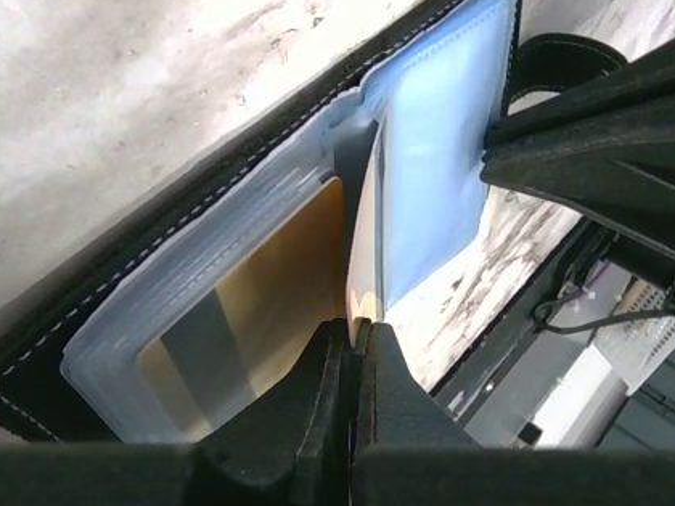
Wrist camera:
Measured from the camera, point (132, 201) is 11.0 cm away.
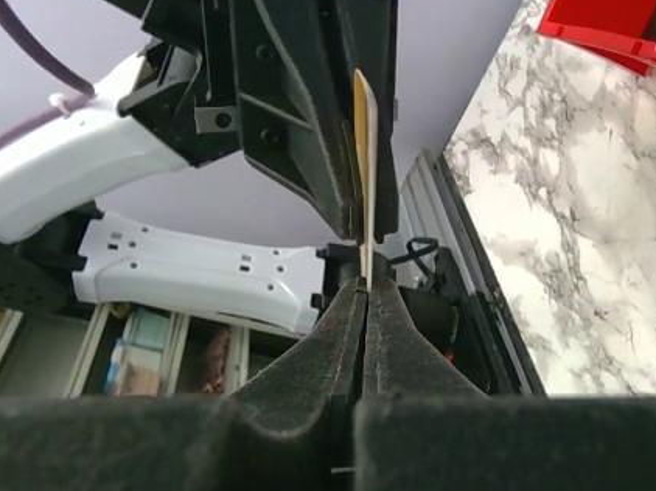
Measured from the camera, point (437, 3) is 68.0 cm away.
